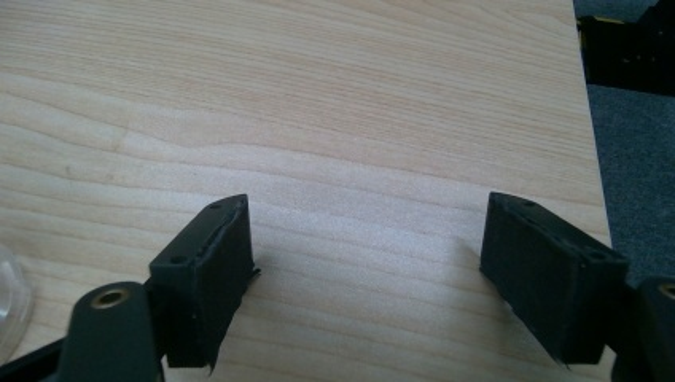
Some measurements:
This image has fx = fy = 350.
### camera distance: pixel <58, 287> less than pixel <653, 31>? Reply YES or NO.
YES.

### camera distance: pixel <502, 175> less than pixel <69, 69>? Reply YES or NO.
YES.

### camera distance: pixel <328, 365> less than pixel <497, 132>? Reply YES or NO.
YES.

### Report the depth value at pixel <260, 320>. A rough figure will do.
Roughly 97 millimetres.

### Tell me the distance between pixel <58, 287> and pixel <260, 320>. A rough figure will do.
Roughly 62 millimetres.

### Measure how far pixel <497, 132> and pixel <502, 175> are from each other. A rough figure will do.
Roughly 19 millimetres.

